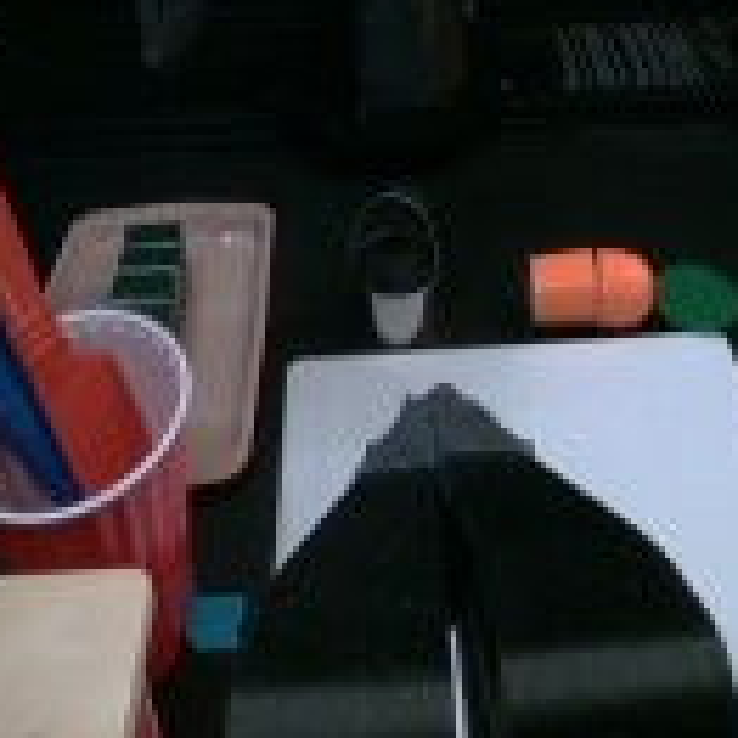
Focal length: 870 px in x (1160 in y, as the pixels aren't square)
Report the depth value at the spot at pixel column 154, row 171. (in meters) 0.671 m
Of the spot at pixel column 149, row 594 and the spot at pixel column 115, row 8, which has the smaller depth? The spot at pixel column 149, row 594
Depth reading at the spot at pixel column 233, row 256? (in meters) 0.590 m
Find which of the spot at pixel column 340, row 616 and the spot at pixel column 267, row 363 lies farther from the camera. The spot at pixel column 267, row 363
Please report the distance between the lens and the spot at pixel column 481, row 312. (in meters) 0.536 m
